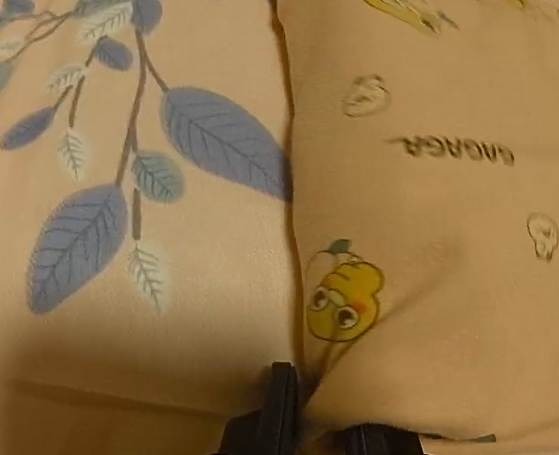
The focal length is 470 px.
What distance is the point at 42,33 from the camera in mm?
165

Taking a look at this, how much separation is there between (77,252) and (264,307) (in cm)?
5.5

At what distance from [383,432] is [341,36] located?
12.8cm

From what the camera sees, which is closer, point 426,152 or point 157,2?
point 426,152

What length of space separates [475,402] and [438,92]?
0.328ft

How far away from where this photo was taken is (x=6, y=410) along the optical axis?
0.096 metres

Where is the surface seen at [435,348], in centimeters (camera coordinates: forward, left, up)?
(10.5, -3.7, -2.9)

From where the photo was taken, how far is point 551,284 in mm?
122

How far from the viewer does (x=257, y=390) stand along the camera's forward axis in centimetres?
11.6

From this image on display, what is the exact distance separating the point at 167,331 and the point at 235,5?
0.149m

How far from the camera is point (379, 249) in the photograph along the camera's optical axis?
120 mm

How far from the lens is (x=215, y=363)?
0.382 feet

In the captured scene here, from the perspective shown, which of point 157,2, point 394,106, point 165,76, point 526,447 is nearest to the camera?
point 526,447

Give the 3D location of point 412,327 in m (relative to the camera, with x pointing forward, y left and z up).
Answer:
(0.108, -0.032, -0.024)

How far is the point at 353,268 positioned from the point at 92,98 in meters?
0.108

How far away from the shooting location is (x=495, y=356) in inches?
4.25

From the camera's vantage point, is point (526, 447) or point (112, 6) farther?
point (112, 6)

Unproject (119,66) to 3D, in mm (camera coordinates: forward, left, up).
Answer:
(163, 61, 61)

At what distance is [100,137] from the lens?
0.475 ft

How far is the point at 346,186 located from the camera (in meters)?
0.132

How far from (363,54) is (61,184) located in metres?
0.106

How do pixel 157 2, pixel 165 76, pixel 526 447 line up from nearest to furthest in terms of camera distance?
1. pixel 526 447
2. pixel 165 76
3. pixel 157 2
